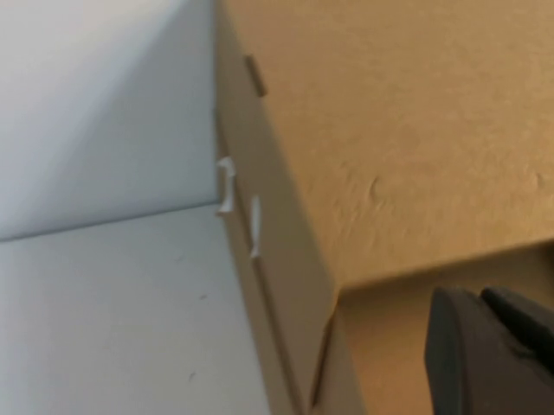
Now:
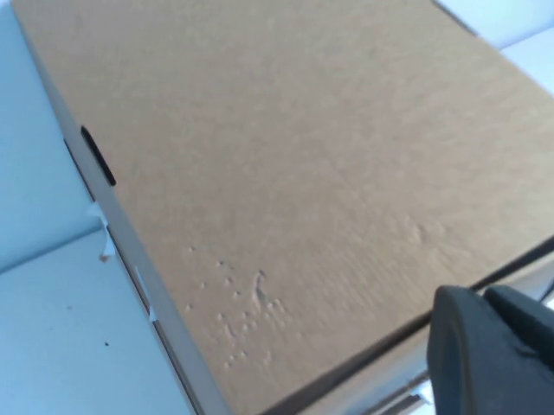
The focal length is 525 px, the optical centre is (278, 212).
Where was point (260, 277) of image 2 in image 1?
[375, 182]
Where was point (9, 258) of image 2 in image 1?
[133, 211]
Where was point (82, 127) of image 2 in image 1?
[248, 57]
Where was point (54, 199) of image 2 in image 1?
[185, 165]
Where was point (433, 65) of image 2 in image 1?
out of view
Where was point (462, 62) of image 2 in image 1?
out of view
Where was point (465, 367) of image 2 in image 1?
on the gripper
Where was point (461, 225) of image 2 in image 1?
out of view
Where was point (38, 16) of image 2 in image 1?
out of view
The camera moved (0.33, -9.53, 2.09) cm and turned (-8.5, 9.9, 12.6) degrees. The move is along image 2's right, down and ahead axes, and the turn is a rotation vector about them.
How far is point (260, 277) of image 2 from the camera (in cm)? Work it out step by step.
Same point in image 1: (375, 182)
Lens distortion: small
Without the rotation = (375, 182) rotated by (8.5, -9.9, -12.6) degrees = (267, 93)
Parallax in y = 93 − 277 = -184 px
Pixels from centre = 93 − 212 = -119 px
Depth = (focal length × move down − pixels from centre × move ahead) / parallax = (525 × (-9.53) − (-119) × 2.09) / (-184) = (-5003.25 − (-248.71)) / (-184) = -4754.54 / (-184) = 25.8 cm
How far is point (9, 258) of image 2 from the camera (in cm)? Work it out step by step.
Same point in image 1: (133, 211)
Lens distortion: small
Without the rotation = (133, 211) rotated by (8.5, -9.9, -12.6) degrees = (23, 175)
Parallax in y = 175 − 258 = -83 px
Pixels from centre = 175 − 212 = -37 px
Depth = (focal length × move down − pixels from centre × move ahead) / parallax = (525 × (-9.53) − (-37) × 2.09) / (-83) = (-5003.25 − (-77.33)) / (-83) = -4925.92 / (-83) = 59.3 cm
